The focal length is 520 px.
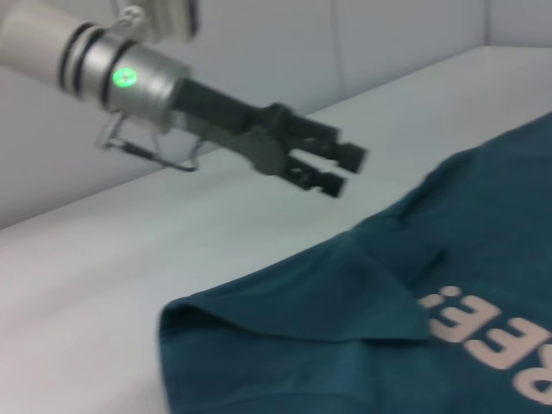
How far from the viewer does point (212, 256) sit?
22.98 inches

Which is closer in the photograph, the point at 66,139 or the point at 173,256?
the point at 173,256

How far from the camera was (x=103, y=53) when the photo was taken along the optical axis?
401 mm

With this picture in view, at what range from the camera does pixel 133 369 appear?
44.1 cm

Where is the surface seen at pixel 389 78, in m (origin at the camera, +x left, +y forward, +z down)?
(-0.225, 1.092, -0.270)

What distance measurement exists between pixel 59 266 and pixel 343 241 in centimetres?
34.7

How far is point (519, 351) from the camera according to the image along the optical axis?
369 mm

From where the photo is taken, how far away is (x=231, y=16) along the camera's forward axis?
34.41 inches

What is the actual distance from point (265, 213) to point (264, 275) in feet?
0.497

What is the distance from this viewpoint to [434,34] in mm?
1109

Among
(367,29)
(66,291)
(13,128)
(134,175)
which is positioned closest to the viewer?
(66,291)

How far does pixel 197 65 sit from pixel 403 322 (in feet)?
2.006

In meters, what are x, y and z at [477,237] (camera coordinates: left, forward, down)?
(-0.189, 0.507, 0.028)

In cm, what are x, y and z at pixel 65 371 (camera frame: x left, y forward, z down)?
(18.6, 45.6, 14.1)

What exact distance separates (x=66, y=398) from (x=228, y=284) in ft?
0.550

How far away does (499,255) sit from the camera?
47.4 cm

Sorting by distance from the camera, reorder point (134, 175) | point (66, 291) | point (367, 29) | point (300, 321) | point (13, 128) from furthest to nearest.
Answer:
point (367, 29) > point (134, 175) > point (13, 128) > point (66, 291) > point (300, 321)

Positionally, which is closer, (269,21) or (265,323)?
(265,323)

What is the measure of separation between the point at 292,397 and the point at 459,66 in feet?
2.967

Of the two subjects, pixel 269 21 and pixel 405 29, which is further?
pixel 405 29

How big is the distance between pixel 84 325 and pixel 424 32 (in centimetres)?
89.9

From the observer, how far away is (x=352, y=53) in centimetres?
102.3

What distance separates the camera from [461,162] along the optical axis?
0.649 metres
